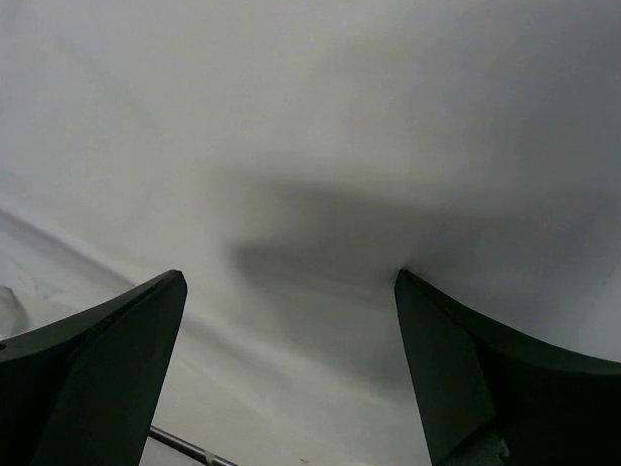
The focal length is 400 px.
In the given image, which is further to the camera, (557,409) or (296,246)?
(296,246)

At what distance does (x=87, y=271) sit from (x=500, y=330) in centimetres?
22.8

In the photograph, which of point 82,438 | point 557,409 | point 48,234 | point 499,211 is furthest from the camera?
point 48,234

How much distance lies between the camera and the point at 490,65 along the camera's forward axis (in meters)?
0.10

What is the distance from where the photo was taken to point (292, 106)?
0.13 metres

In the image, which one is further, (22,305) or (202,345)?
(22,305)

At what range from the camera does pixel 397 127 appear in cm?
12.2

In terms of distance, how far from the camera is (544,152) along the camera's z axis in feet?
0.36

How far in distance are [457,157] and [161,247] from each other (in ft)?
0.47

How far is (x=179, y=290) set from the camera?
0.473ft

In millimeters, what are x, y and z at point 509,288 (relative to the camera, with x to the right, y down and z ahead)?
(68, 19, 133)

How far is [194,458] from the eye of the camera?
300 mm

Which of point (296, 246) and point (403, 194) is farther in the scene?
point (296, 246)

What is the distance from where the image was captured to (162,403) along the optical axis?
0.28m

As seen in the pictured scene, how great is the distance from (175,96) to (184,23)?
26 mm

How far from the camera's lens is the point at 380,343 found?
6.66 inches

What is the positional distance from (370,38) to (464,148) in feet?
0.14

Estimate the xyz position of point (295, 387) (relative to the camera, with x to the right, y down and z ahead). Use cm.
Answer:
(-0.8, 8.3, 20.9)

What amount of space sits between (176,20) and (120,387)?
11.6 centimetres

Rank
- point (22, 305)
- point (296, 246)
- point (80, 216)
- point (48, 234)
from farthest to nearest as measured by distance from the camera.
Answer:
point (22, 305) → point (48, 234) → point (80, 216) → point (296, 246)

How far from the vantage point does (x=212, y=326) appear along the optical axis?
8.30 inches

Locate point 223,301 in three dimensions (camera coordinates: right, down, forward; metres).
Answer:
(-0.043, 0.034, 0.196)

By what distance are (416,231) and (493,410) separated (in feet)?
0.23
